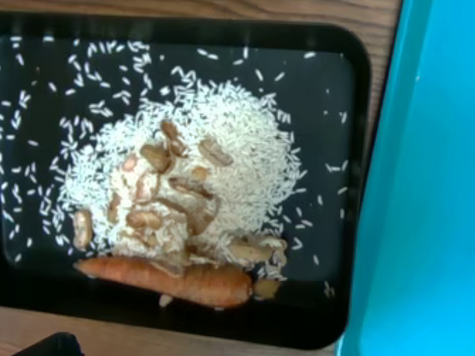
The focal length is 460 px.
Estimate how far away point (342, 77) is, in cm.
28.0
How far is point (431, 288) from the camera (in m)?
0.297
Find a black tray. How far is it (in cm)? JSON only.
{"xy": [298, 321], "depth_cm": 30.7}
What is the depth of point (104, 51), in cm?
29.8
